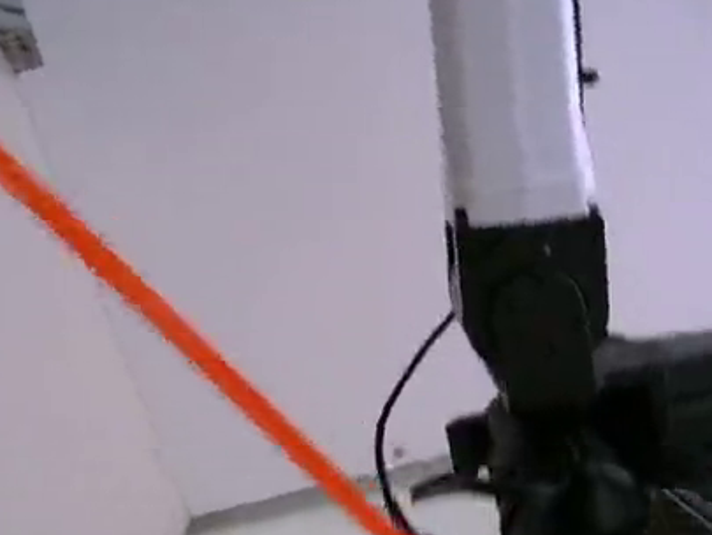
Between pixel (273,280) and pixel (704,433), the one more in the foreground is pixel (704,433).
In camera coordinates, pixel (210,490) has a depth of 92 cm.
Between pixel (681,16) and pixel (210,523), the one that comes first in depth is pixel (681,16).
